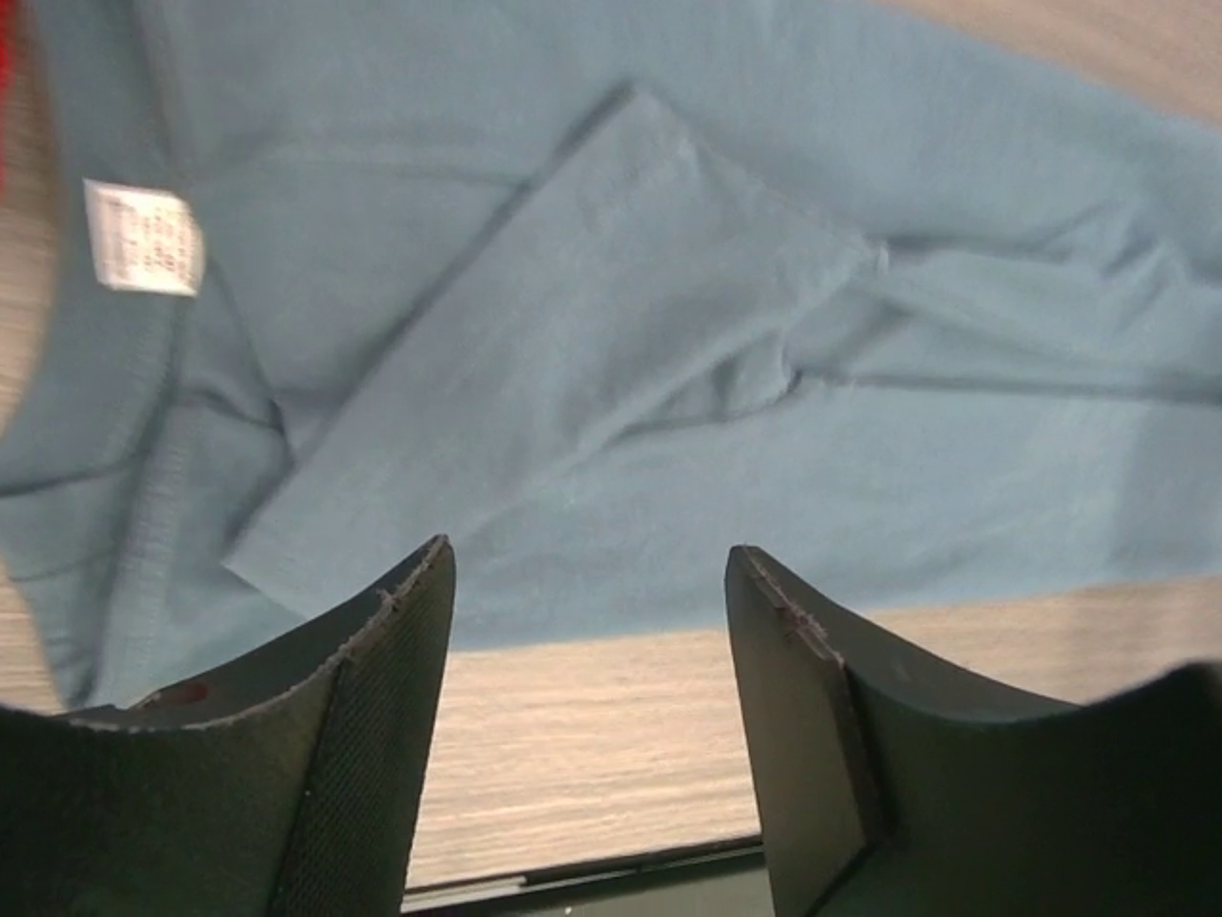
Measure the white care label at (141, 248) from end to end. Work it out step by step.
Physical span: about 2.7 cm
Edge pixels: (138, 291), (147, 190)
Span in the image = sqrt((147 - 138)^2 + (291 - 190)^2) = 101 px
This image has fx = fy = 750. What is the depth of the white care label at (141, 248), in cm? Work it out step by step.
Distance = focal length * physical span / span in the image = 750 * 2.7 / 101 = 20.0 cm
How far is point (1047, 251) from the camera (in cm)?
34.1
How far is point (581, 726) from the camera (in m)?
0.30
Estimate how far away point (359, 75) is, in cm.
21.7
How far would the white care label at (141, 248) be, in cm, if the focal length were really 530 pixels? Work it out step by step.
Distance = focal length * physical span / span in the image = 530 * 2.7 / 101 = 14.2 cm
